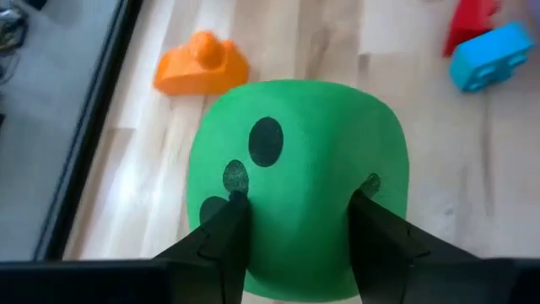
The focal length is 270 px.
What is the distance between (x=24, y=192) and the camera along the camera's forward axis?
1576 mm

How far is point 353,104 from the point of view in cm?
9.4

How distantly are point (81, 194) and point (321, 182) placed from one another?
29.4 cm

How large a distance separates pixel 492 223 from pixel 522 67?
10.6 centimetres

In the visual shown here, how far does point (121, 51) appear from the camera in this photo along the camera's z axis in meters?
0.317

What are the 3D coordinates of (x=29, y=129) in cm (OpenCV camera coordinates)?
(-154.4, -15.8, 171.6)

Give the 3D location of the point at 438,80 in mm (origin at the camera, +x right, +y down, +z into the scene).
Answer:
(119, -53, 195)

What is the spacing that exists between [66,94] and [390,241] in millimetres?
2116

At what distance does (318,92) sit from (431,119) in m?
0.136

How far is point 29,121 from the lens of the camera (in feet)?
5.696

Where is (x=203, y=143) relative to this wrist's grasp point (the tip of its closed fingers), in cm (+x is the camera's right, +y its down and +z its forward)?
(-3.9, -2.4, 0.7)

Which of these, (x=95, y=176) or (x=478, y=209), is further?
(x=95, y=176)

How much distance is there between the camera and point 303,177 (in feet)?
0.273

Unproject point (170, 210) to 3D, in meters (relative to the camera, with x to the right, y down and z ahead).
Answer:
(-0.090, 0.050, 0.241)

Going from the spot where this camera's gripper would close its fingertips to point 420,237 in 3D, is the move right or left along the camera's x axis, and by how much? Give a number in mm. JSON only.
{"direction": "right", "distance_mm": 27}

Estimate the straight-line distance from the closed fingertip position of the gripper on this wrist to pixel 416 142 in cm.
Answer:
12.3

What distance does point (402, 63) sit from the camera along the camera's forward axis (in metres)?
0.207

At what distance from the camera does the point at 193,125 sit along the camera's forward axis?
25.8 cm

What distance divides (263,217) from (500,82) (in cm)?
19.2

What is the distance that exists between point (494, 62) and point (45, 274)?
21.4 centimetres

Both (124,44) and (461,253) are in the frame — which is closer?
(461,253)

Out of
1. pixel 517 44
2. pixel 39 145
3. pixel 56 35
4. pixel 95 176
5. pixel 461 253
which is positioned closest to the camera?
pixel 461 253

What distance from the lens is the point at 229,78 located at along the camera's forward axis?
0.747 feet

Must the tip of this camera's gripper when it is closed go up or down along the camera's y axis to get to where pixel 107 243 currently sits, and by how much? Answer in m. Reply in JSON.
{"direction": "down", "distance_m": 0.064}

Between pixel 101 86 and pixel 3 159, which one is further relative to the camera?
pixel 3 159

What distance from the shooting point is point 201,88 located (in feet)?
0.815

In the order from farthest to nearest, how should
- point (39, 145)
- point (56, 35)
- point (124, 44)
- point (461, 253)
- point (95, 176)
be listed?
point (56, 35), point (39, 145), point (124, 44), point (95, 176), point (461, 253)
